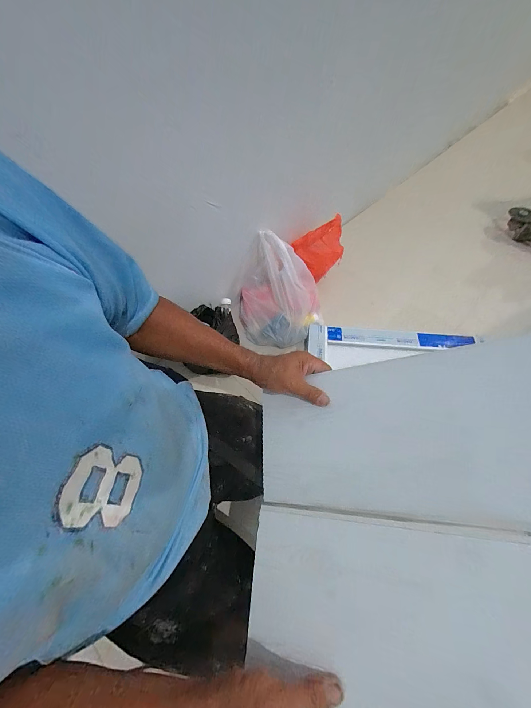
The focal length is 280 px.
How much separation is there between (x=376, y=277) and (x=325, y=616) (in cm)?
186.1

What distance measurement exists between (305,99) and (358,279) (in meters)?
1.672

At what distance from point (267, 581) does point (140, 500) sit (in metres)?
0.249

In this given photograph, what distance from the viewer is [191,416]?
436mm

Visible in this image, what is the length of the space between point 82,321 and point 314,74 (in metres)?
0.330

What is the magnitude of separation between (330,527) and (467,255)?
157.1cm

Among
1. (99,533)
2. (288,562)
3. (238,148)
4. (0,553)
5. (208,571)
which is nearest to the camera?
(0,553)

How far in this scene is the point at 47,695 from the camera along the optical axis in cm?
27.3

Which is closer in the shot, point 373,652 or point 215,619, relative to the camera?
point 373,652

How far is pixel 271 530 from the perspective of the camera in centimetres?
42.0

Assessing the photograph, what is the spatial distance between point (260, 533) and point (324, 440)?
6.72 inches

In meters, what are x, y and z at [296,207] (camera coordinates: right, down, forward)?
(0.088, -0.418, 0.791)

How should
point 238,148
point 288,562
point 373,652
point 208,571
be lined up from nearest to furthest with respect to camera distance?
point 373,652 < point 288,562 < point 208,571 < point 238,148

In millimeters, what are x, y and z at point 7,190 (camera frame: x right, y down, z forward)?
(-160, -102, 173)

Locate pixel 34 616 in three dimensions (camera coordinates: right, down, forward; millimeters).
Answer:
(-146, 166, 176)

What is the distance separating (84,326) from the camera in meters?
0.210

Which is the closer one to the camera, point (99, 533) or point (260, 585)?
point (99, 533)

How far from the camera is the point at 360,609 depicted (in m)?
0.332

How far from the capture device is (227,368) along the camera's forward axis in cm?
46.1

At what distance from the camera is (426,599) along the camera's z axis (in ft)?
1.024

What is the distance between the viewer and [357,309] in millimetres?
2068

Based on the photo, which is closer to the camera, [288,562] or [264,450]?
[288,562]

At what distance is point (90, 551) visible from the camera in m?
0.215
